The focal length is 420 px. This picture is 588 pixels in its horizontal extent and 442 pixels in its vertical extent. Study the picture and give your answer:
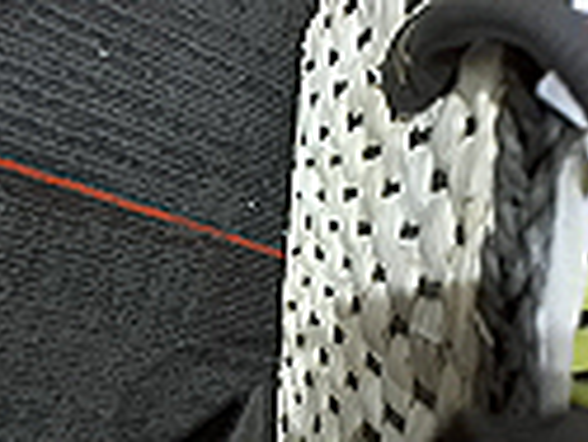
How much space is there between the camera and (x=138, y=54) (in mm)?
220

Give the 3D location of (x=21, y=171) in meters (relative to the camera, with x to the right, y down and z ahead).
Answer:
(-0.128, -0.023, 0.205)

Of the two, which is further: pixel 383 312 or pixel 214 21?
pixel 214 21

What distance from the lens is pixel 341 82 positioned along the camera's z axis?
0.621ft

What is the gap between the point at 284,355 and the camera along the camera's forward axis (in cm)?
23.0

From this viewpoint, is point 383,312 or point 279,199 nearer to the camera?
point 383,312

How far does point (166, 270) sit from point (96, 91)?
0.096 meters

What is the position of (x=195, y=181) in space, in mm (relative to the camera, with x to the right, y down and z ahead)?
(-52, -21, 229)

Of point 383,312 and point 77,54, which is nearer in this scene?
point 383,312

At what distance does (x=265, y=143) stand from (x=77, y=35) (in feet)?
0.343

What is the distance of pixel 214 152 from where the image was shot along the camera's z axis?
0.232 m

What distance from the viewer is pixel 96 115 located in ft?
0.703

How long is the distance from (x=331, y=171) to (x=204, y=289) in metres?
0.098

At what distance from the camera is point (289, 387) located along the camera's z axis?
22.1 centimetres

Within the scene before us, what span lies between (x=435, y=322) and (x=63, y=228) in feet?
0.593

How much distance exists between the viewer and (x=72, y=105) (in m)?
0.211

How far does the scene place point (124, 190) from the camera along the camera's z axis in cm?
21.9

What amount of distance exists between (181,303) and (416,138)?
15.4 centimetres

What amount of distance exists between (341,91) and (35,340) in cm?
18.8

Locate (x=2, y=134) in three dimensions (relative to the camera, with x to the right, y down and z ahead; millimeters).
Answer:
(-135, -40, 203)

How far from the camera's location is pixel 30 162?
206 mm
